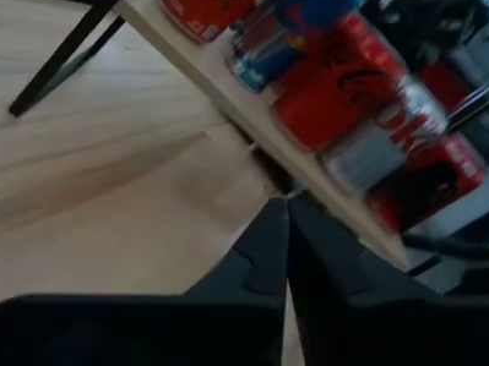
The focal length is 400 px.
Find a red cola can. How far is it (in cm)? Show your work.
Pixel: (340, 85)
Endpoints: (287, 128), (387, 43)
Span in pixels = √((387 - 287)² + (128 - 43)²) = 131 px
Physical span ≈ 11.9 cm
Distance from the camera = focal length · physical span / span in pixels = 400 · 11.9 / 131 = 36.3 cm
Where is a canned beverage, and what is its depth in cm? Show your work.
Pixel: (378, 146)
Endpoints: (338, 184), (434, 100)
Span in pixels = √((434 - 338)² + (184 - 100)²) = 128 px
Physical span ≈ 12.3 cm
Distance from the camera = focal length · physical span / span in pixels = 400 · 12.3 / 128 = 38.4 cm
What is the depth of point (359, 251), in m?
0.073
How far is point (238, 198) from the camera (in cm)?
55.3
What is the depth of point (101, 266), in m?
0.315
